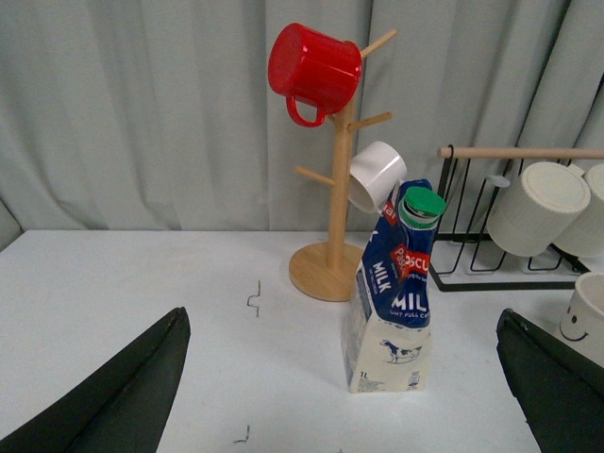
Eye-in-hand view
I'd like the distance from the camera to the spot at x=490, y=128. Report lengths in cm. 51.2 centimetres
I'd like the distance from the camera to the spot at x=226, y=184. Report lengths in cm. 56.1 centimetres
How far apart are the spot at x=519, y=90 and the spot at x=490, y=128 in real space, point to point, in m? 0.057 metres
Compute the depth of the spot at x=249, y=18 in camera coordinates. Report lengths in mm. 437 millimetres
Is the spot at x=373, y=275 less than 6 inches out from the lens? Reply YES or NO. NO
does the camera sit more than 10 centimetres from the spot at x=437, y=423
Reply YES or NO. YES
